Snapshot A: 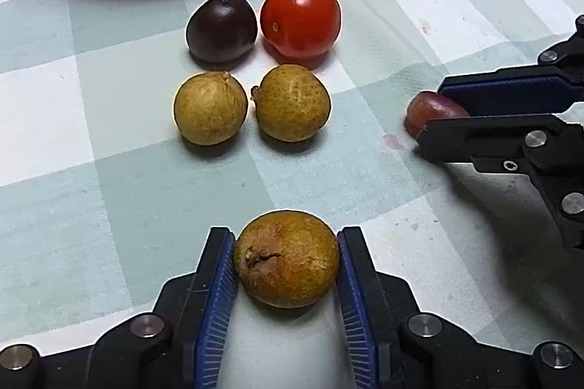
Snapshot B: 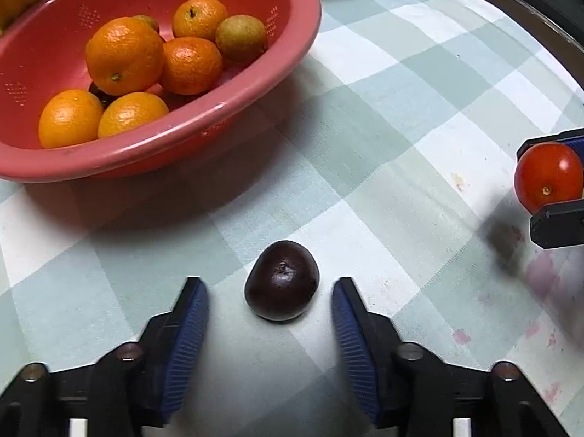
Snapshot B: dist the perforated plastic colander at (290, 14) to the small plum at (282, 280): 11.3 centimeters
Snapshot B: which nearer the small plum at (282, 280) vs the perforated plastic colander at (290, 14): the small plum
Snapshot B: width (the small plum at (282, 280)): 2.4 centimeters
